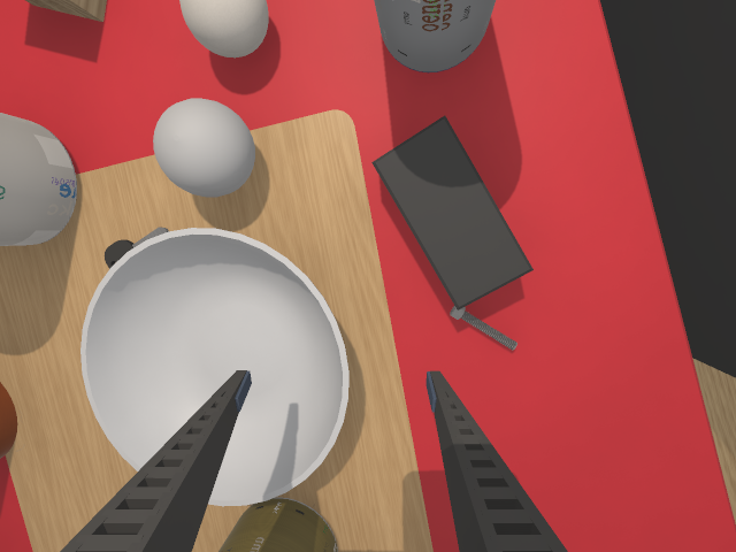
The segment joining the surface at (660, 443) and the ball @ (204, 147) has a length of 26.7 cm.
The estimated depth of the ball @ (204, 147) from the camera is 16.4 cm.
Judging by eye, the bowl @ (198, 339) is 21.9 cm from the camera.
